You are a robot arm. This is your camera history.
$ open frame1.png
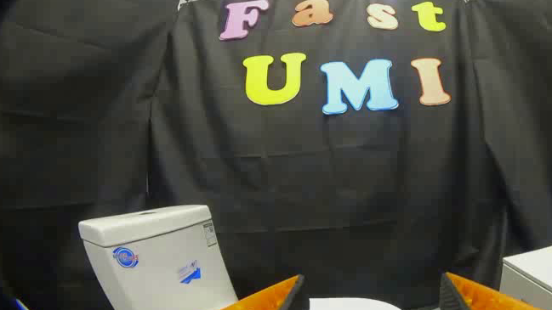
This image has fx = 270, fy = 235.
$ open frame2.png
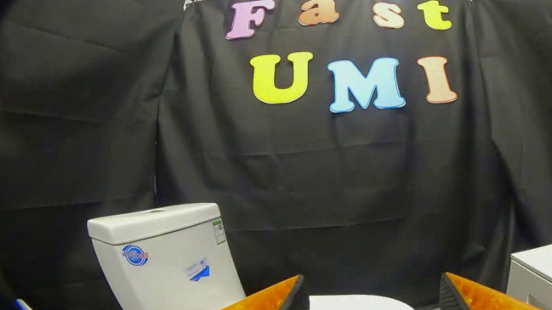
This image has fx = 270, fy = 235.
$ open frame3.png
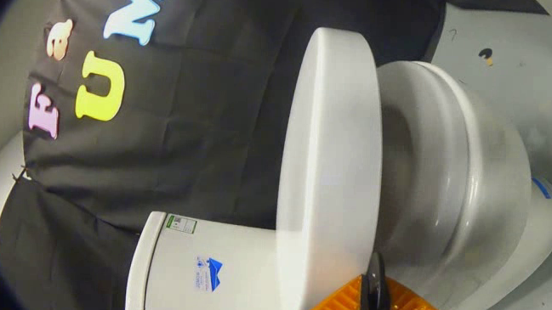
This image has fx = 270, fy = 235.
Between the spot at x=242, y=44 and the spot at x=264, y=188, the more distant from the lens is the spot at x=264, y=188.
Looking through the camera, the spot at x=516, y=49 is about 19 inches away.
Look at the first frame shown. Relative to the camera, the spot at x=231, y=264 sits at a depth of 50 inches.
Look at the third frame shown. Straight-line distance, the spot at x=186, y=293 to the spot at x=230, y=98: 33 inches.
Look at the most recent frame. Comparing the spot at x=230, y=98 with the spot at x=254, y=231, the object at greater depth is the spot at x=230, y=98.
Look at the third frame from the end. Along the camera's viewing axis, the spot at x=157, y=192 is 51 inches out.
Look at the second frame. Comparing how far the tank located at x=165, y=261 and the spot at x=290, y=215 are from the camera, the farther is the spot at x=290, y=215.
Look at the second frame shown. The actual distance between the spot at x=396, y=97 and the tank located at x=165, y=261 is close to 48 inches.
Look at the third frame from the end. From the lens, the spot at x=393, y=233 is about 44 inches away.
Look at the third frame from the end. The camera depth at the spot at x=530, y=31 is 24 inches.
